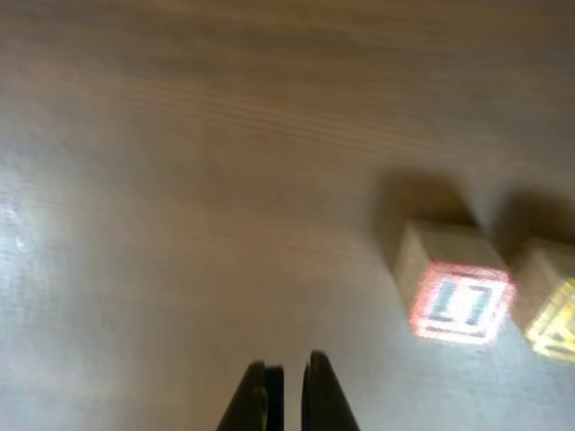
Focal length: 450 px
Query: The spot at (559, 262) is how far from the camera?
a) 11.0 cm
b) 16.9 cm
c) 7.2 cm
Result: b
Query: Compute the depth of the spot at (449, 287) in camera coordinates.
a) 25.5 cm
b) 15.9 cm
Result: b
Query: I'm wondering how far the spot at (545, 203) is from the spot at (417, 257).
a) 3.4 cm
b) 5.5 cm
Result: b
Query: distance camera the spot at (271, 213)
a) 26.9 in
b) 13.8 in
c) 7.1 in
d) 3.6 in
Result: c
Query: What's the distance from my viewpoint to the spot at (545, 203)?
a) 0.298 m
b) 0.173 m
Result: b
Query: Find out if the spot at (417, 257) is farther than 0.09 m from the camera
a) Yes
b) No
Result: a
